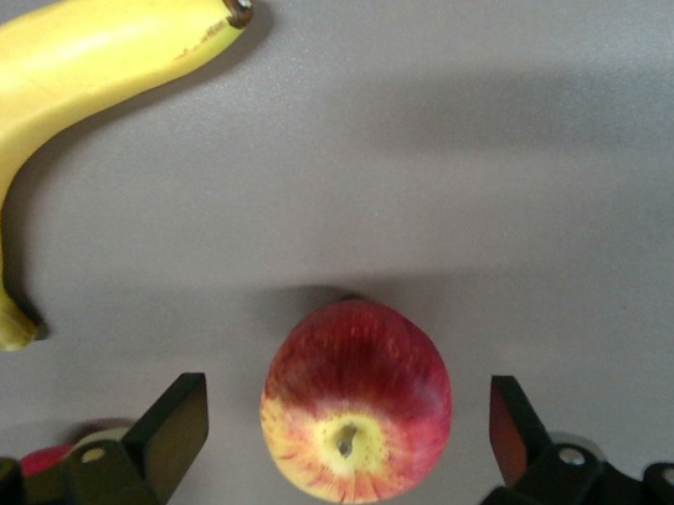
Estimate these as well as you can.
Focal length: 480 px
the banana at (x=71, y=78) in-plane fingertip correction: 3.8 in to the left; 4.4 in up
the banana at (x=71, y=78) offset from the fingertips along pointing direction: 0.5 in
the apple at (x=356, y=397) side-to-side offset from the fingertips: 0.1 in to the right
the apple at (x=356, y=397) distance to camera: 6.5 in
